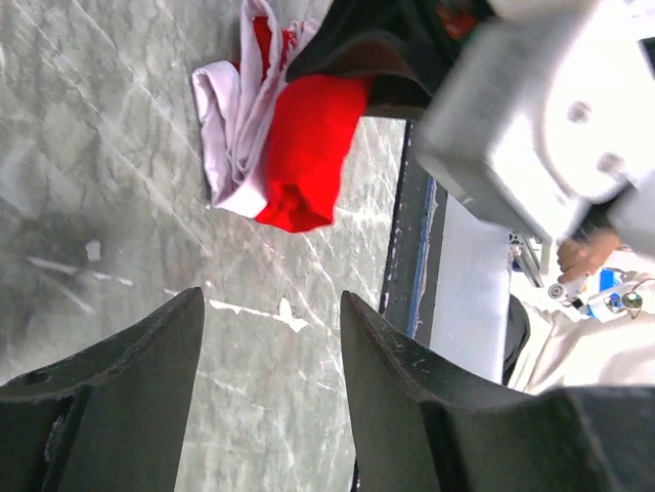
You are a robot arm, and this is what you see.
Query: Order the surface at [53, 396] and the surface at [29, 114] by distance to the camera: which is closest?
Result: the surface at [53, 396]
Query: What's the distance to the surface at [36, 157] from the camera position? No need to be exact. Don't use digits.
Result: one hundred thirty-nine millimetres
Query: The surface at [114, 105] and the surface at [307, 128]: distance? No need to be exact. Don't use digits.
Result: eighty millimetres
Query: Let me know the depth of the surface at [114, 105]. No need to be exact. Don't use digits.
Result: one hundred sixty-two millimetres
